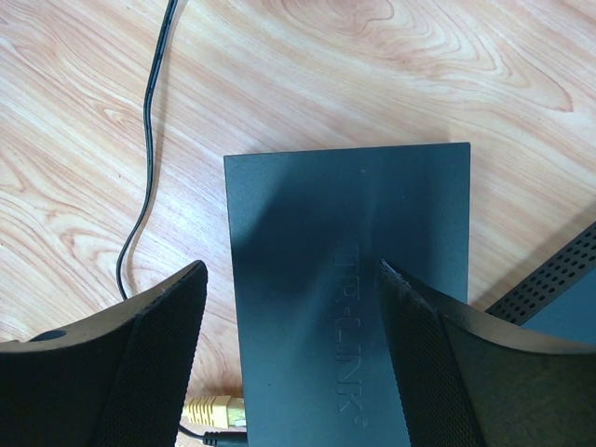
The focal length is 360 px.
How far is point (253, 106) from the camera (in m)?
0.17
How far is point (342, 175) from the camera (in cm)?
14.6
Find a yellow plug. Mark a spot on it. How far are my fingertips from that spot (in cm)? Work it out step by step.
Where the fingertips would meet: at (291, 271), depth ≈ 14.9 cm
Yellow plug: at (220, 412), depth ≈ 18.1 cm
Forward = object depth - fingertip depth = 18.1 - 14.9 = 3.2 cm
Right of the fingertips ≈ -3.6 cm
Down from the fingertips ≈ 7.6 cm
Total distance = sqrt(forward^2 + right^2 + down^2) = sqrt(3.2^2 + (-3.6)^2 + 7.6^2) = 9.0 cm
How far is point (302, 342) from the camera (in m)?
0.16
